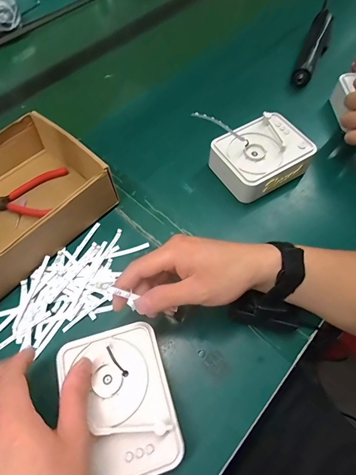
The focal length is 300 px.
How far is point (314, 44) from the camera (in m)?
0.563
